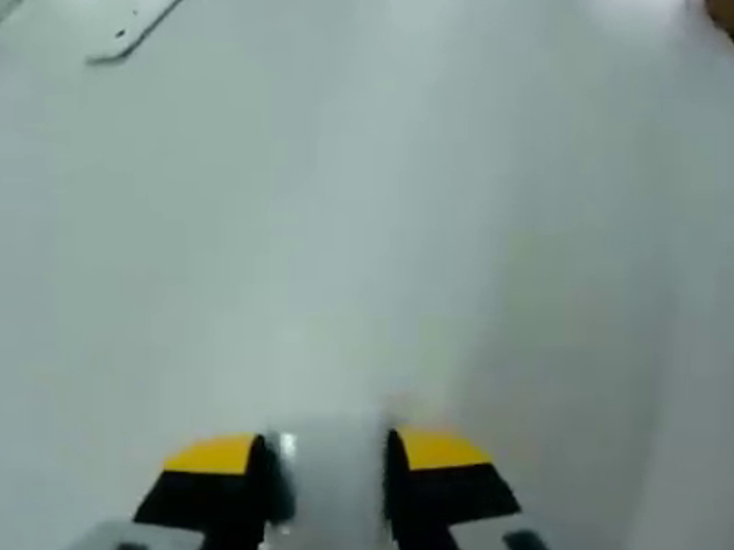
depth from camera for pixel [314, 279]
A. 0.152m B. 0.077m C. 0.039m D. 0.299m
A
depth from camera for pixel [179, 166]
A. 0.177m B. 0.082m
A
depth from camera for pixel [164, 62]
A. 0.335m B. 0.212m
B
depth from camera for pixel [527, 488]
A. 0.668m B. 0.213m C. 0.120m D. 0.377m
C
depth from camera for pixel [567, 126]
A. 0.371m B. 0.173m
B
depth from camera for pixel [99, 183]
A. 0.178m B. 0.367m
A
